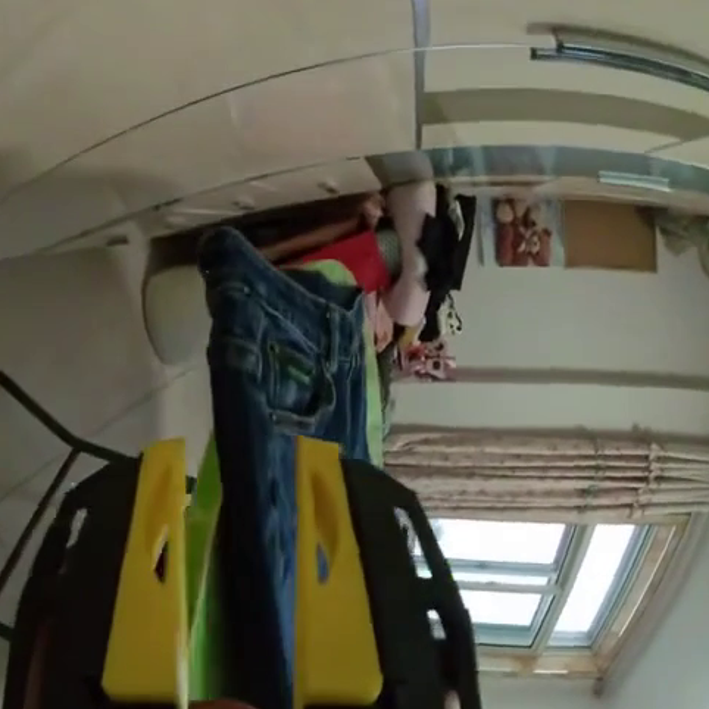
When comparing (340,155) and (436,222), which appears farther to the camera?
(436,222)

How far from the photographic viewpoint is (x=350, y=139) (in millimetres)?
571

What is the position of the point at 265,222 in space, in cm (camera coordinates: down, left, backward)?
(-51.5, 31.7, -156.9)

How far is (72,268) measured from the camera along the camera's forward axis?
104.6 cm

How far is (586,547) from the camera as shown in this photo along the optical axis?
2648mm

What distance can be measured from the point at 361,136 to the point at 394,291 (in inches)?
27.96

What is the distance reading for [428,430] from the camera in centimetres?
241.7

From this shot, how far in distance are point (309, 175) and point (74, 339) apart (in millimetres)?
840

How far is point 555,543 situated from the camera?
2836 millimetres

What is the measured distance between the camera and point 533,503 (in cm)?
232.4

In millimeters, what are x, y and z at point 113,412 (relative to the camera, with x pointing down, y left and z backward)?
(175, 806, -1229)

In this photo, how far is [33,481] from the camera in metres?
0.853

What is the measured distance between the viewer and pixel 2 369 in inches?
31.01

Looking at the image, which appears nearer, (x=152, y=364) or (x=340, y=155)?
(x=340, y=155)

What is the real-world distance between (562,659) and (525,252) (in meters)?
3.312

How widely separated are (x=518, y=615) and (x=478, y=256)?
9.368 ft

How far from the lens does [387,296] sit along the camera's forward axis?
1.295 m

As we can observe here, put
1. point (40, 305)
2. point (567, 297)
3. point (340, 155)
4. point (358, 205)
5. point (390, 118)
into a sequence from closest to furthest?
point (390, 118), point (340, 155), point (40, 305), point (358, 205), point (567, 297)

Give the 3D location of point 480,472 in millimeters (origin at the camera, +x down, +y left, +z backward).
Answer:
(628, -736, -2296)

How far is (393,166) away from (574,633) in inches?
155.21

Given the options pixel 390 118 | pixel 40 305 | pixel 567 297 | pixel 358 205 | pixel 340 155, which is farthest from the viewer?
pixel 567 297

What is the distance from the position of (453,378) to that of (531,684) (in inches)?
114.56

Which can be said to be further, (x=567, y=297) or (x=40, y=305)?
(x=567, y=297)
